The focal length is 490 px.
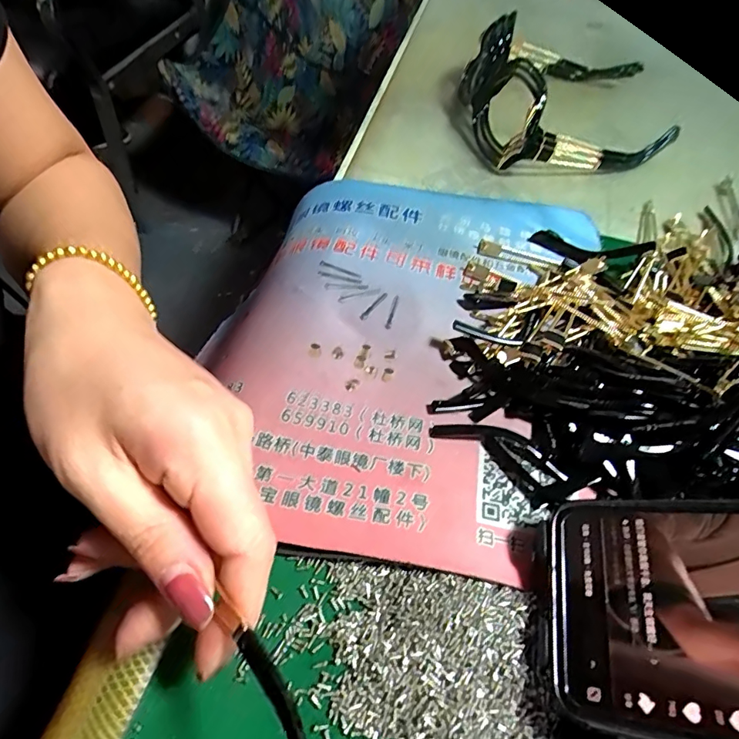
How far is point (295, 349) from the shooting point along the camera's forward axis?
0.864 feet

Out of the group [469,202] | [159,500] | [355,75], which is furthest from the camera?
[355,75]

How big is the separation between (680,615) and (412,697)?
0.322ft

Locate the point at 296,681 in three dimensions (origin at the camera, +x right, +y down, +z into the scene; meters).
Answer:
(-0.028, 0.120, 0.185)

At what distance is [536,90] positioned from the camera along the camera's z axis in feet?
1.109

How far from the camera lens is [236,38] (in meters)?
1.149

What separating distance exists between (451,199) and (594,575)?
24.9 cm

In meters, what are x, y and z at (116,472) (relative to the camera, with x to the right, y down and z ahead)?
(-0.084, 0.034, 0.161)

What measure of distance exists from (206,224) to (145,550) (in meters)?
1.624

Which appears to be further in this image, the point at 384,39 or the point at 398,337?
the point at 384,39

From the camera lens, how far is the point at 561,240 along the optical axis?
320 mm

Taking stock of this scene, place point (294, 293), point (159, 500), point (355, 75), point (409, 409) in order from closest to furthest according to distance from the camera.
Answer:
point (159, 500), point (409, 409), point (294, 293), point (355, 75)

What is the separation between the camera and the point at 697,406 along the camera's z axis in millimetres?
236

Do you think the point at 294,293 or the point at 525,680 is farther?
the point at 294,293

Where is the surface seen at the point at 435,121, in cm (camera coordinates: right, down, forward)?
(5.3, -20.2, 39.9)

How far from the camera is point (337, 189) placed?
1.131ft

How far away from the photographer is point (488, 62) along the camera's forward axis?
385mm

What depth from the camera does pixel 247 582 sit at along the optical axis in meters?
0.157

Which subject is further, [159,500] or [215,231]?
[215,231]

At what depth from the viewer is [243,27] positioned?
1.146 meters

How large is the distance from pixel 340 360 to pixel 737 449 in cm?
19.6

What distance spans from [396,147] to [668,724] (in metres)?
0.365
